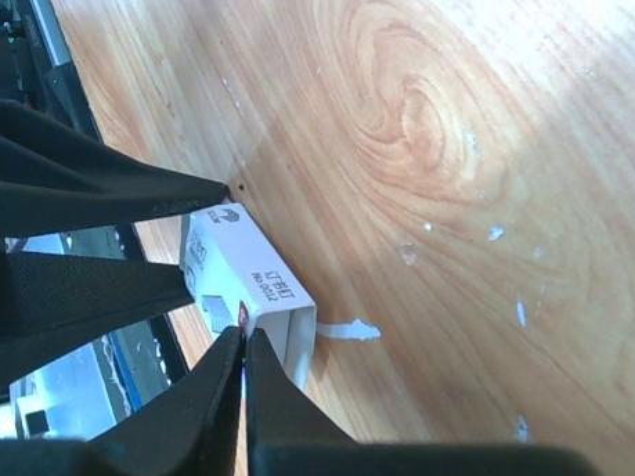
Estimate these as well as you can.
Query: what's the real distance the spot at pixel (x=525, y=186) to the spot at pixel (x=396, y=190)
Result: 3.1 centimeters
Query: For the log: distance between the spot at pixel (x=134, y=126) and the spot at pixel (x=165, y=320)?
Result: 9.1 centimeters
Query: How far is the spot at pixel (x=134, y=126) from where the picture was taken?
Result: 25.8 centimeters
